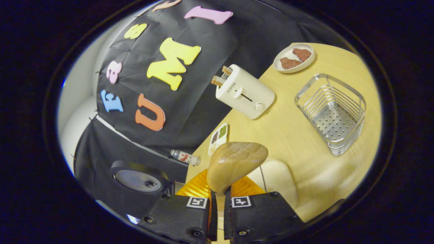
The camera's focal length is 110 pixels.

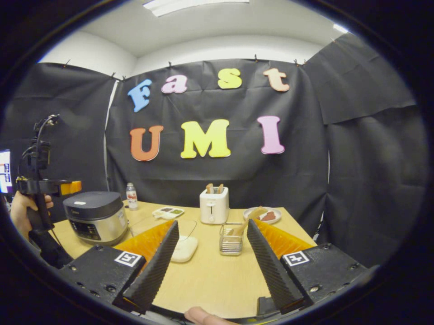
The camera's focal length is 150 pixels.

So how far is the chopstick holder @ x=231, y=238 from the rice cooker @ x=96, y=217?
44.6cm.

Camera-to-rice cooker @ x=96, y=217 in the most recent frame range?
31.4cm.

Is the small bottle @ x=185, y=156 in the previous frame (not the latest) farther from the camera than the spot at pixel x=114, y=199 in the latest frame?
Yes.

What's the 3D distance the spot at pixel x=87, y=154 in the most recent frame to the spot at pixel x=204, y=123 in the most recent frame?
101.9cm.

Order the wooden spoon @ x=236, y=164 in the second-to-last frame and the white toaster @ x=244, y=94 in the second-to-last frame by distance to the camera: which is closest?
The wooden spoon.

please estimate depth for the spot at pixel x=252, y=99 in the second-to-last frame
30.3cm.

